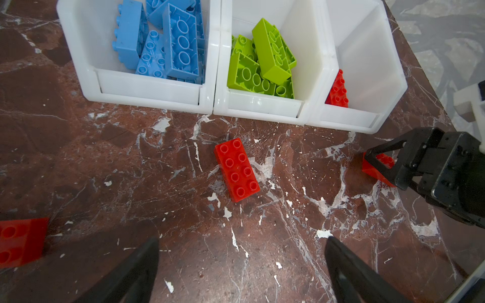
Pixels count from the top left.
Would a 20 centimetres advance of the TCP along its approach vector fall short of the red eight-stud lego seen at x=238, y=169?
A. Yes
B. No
B
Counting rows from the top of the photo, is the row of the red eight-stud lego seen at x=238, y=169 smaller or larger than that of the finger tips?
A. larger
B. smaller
B
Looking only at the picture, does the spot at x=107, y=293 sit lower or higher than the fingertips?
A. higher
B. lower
B
